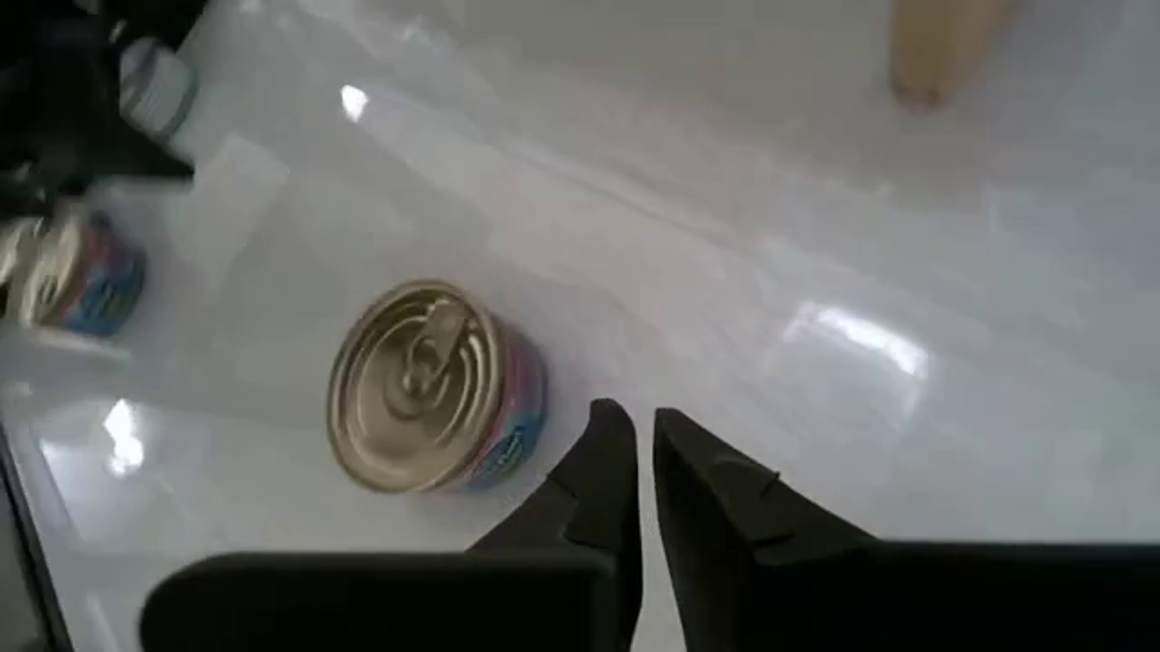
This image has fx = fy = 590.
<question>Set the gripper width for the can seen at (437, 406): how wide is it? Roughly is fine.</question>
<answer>About 9cm</answer>
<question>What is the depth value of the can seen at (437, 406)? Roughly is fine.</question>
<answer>About 22cm</answer>
